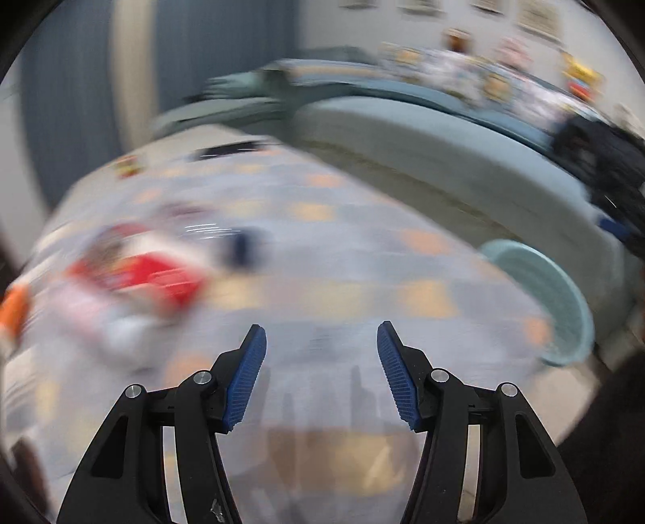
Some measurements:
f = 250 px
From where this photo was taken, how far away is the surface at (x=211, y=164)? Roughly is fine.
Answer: ~44 centimetres
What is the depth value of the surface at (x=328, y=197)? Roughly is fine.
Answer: ~33 centimetres
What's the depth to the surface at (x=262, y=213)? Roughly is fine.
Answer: ~30 centimetres
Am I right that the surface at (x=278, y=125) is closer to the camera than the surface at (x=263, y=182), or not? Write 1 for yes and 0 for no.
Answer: 0
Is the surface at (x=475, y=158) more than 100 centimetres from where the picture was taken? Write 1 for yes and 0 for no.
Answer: 0
